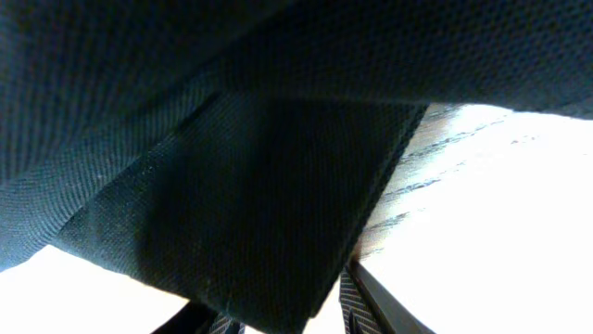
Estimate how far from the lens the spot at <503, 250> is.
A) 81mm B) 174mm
A) 81mm
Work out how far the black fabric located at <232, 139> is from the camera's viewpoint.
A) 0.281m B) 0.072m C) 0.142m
B) 0.072m
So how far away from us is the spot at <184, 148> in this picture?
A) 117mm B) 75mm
B) 75mm
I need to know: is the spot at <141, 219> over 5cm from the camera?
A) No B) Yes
B) Yes
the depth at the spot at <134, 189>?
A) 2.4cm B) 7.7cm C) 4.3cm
B) 7.7cm
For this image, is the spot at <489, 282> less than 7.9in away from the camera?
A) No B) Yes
B) Yes
